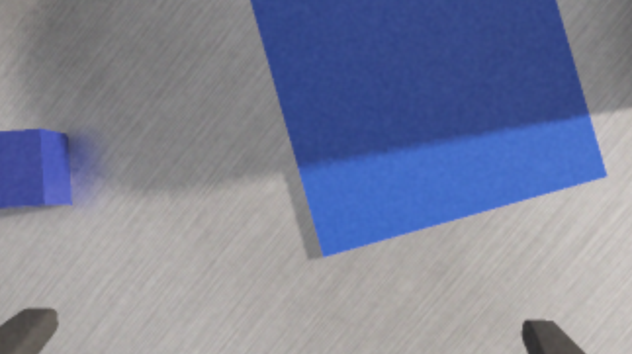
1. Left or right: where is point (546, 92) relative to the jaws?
right
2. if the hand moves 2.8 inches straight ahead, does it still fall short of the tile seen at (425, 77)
Yep.
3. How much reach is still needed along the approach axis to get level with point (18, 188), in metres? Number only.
0.094
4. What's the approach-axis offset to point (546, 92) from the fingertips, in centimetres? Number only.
10.0
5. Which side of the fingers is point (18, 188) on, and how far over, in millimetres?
99 to the left
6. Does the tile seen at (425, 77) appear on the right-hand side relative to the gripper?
Yep.
